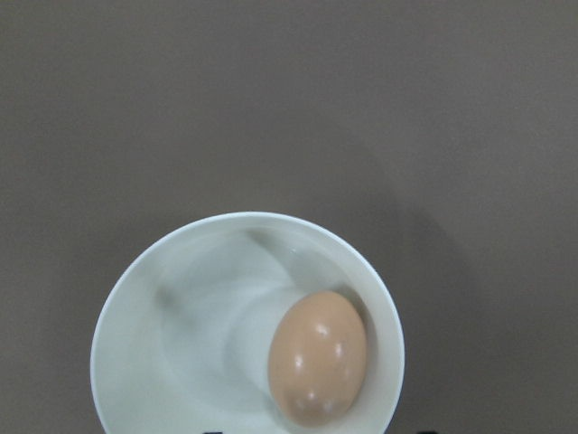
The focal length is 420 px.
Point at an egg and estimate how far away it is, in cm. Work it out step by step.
Position in the image: (318, 352)
Opposite edges: (268, 358), (366, 358)
Apparent span = 366 - 268 = 98 px
Physical span ~ 4.1 cm
Depth = focal length * physical span / apparent span = 420 * 4.1 / 98 = 17.6 cm
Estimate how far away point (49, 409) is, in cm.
19.9
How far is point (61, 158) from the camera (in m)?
0.192
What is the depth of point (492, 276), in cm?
21.6
